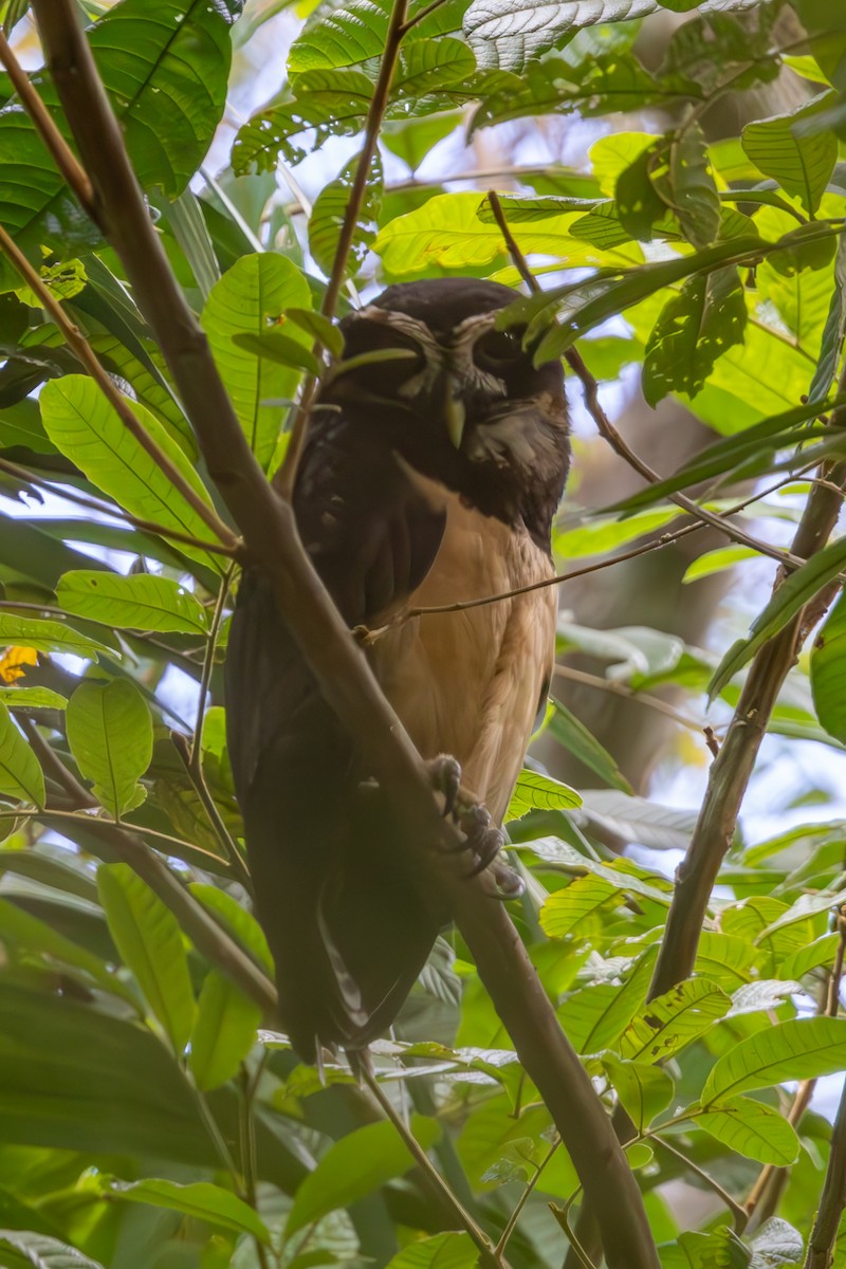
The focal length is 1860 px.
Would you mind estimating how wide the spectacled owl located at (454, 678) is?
197 mm.
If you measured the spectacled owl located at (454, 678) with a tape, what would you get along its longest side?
490 mm.
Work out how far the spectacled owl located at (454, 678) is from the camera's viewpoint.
1146 mm.
